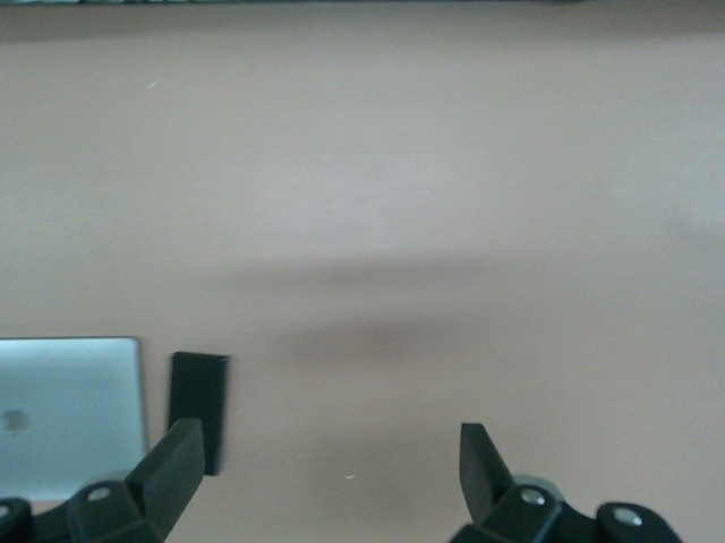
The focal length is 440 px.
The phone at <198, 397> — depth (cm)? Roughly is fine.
55 cm
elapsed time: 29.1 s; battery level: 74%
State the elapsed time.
The elapsed time is 29.1 s.
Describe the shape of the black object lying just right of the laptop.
It is a long, thin rectangle.
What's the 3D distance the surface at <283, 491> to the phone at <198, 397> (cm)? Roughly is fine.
17 cm
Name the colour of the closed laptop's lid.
The laptop's lid is silver.
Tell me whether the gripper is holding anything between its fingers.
No, it's empty.
